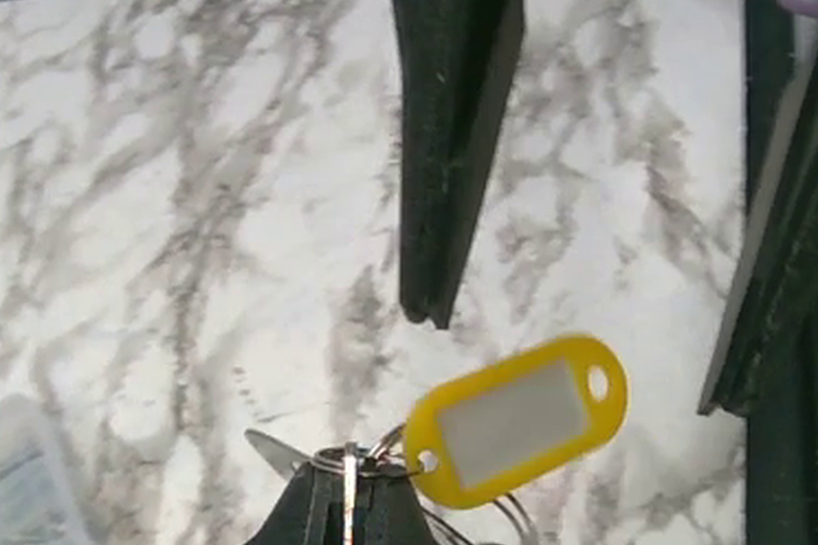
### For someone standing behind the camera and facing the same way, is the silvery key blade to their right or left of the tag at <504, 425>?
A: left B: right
A: left

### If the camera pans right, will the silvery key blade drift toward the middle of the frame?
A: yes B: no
B: no

